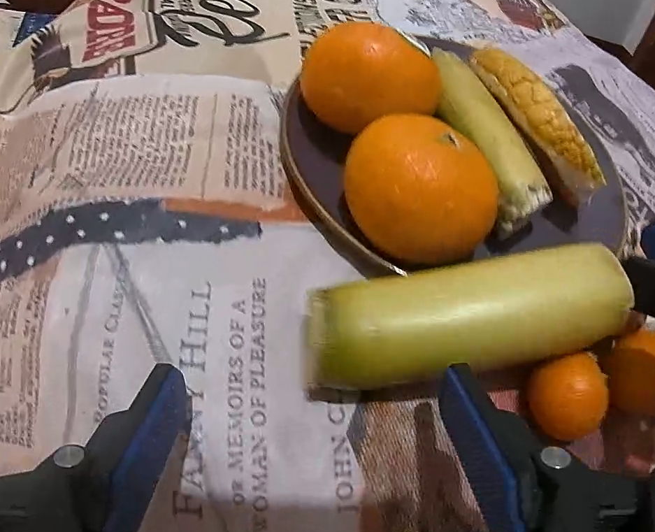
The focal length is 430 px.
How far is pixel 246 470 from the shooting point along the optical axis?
121 millimetres

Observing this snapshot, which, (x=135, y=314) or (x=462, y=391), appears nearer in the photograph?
(x=462, y=391)

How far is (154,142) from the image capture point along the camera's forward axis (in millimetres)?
187

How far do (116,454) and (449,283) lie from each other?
0.10m

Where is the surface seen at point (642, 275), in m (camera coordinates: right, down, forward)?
(0.106, 0.003, 0.116)

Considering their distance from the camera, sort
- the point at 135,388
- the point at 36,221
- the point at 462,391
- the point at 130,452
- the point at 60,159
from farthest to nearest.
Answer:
the point at 60,159 → the point at 36,221 → the point at 135,388 → the point at 462,391 → the point at 130,452

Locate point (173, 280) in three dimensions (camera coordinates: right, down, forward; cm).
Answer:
(-5.6, 0.5, 14.9)

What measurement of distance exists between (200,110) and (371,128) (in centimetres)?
9.6

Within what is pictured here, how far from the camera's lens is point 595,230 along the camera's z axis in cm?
19.4

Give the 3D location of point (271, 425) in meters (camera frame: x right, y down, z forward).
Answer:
(-0.018, 0.051, 0.130)

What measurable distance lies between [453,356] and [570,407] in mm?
45

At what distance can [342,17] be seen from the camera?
32.7 cm

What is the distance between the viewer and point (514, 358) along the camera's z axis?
0.13 metres

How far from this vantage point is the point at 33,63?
22.3 centimetres

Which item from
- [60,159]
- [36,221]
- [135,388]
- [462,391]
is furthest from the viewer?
[60,159]

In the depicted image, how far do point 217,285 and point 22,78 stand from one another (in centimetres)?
22.4

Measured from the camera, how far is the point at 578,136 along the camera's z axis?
0.553 ft

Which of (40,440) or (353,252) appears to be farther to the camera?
(353,252)

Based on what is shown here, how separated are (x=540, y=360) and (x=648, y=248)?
79 mm

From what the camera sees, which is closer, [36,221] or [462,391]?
[462,391]

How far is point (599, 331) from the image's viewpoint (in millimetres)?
123

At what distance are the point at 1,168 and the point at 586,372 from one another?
299 millimetres

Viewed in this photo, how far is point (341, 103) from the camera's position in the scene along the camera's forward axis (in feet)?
0.57
